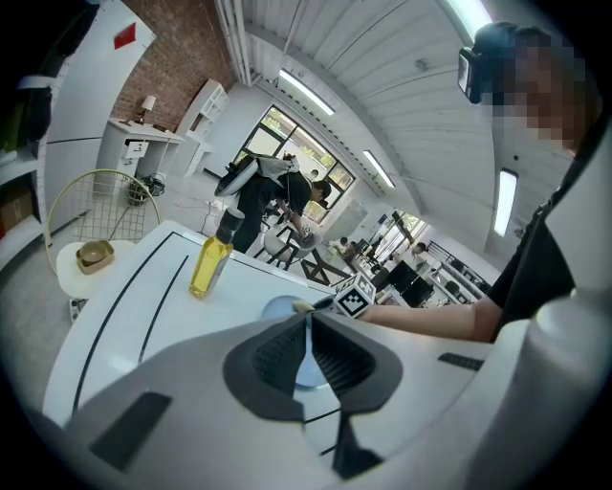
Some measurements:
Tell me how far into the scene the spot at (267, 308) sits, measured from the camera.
34 cm

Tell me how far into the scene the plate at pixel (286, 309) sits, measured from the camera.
39 cm

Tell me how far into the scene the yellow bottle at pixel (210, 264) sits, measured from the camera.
23 cm

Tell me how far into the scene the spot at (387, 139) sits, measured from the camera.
214 cm

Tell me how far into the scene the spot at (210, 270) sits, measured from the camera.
23 cm

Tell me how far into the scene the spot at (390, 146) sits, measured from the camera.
223 cm

